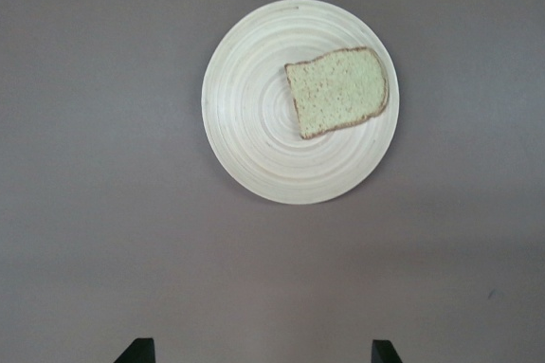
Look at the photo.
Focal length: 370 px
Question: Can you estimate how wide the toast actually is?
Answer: 0.145 m.

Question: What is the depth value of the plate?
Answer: 0.595 m.

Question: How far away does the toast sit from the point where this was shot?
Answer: 0.559 m.

